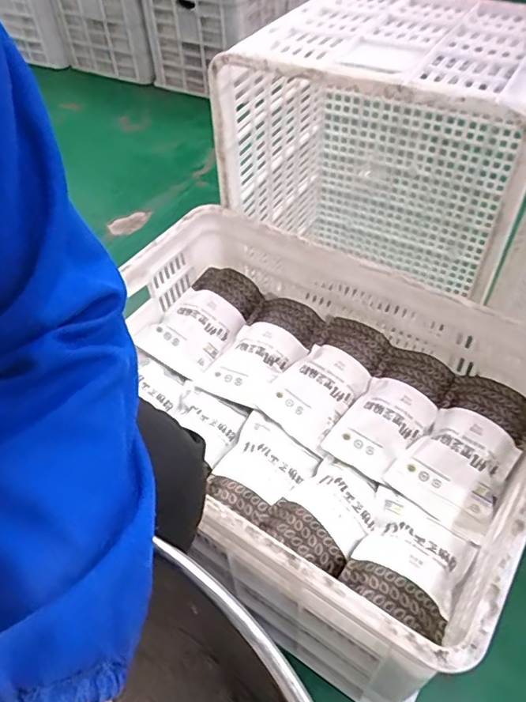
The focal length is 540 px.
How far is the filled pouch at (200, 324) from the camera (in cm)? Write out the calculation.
Edge pixels: (160, 364), (247, 277)
Actual size ≈ 20.3 cm
Size in pixels = sqrt((247 - 160)^2 + (364 - 277)^2) = 123 px
Distance from the camera = focal length * actual size / size in pixels = 540 * 20.3 / 123 = 89.1 cm
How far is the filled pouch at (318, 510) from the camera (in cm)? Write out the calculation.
Edge pixels: (353, 469), (296, 554)
Actual size ≈ 12.4 cm
Size in pixels = sqrt((353 - 296)^2 + (554 - 469)^2) = 102 px
Distance from the camera = focal length * actual size / size in pixels = 540 * 12.4 / 102 = 65.6 cm
